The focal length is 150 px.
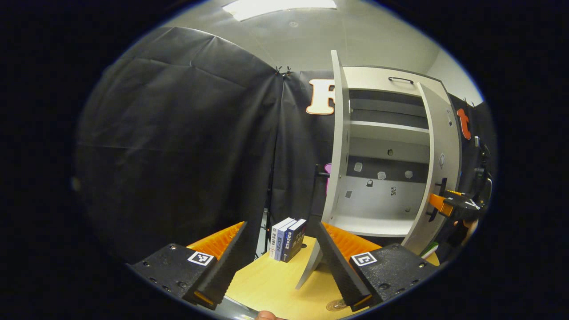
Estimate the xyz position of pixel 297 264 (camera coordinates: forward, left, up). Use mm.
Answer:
(586, -78, -642)

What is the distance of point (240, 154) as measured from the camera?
62.8 centimetres

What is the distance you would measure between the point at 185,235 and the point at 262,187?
51.2 centimetres

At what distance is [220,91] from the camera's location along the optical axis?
0.471 m

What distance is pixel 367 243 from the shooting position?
0.081m

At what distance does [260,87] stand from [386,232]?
0.969m

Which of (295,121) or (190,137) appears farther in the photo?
(295,121)

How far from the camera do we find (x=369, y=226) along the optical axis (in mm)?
441

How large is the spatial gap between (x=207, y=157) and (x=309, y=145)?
22.01 inches

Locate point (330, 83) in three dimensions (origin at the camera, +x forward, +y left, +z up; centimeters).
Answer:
(72.3, -28.9, 55.3)

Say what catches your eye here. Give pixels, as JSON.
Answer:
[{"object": "yellow tabletop", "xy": [271, 284]}, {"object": "lit ceiling light panel", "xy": [280, 5]}]

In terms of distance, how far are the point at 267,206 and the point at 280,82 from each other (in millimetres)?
950

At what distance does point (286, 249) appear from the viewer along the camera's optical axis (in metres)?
0.595

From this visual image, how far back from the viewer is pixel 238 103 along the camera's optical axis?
1.853 feet

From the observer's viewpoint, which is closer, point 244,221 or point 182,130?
point 182,130

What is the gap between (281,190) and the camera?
34.07 inches

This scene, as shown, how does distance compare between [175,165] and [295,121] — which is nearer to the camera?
[175,165]

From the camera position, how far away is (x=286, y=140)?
843 millimetres
